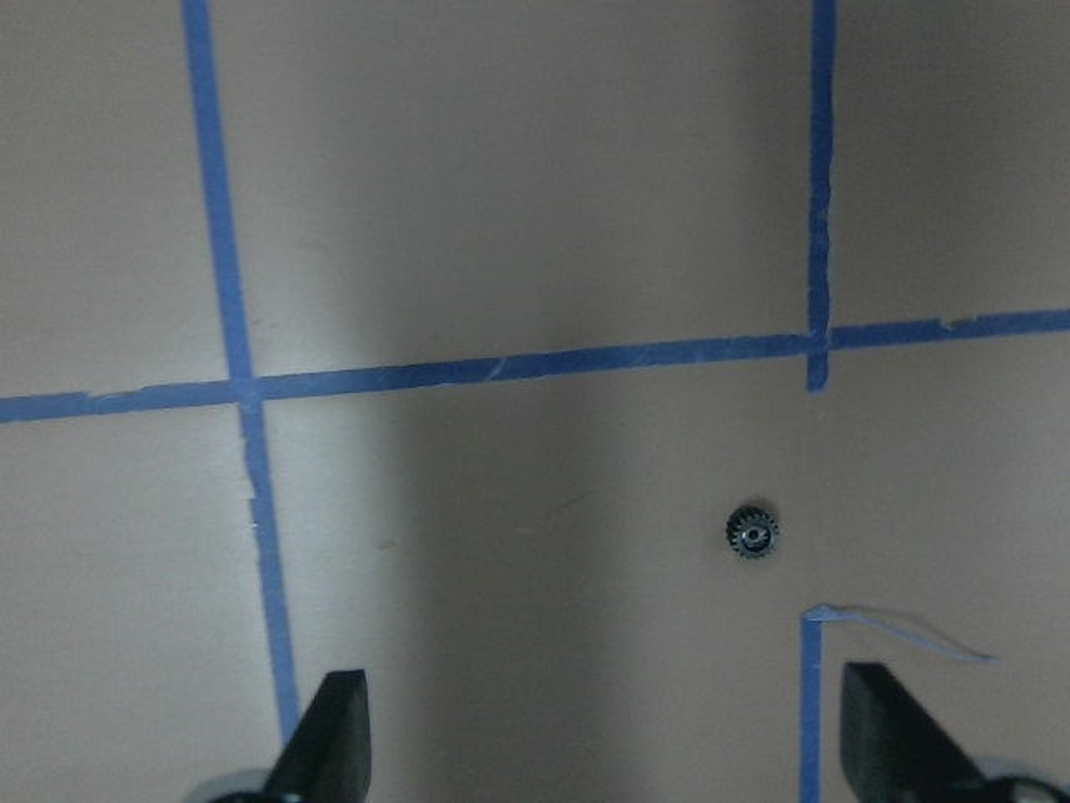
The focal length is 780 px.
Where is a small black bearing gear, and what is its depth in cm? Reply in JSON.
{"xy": [753, 527], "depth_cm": 34.5}
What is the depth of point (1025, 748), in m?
0.383
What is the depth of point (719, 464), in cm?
34.4
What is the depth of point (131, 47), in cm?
29.6
